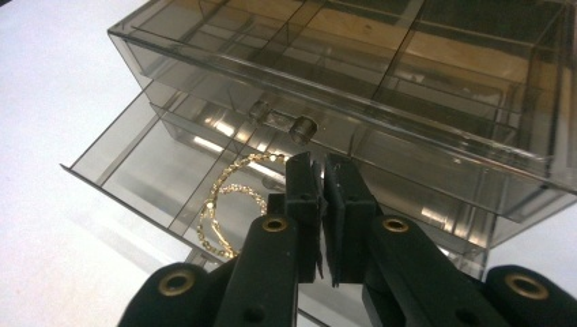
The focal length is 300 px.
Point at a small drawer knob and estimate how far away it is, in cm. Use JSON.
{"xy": [304, 127], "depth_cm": 14.2}
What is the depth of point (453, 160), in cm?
11.8
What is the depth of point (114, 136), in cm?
19.1
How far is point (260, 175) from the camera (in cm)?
23.4
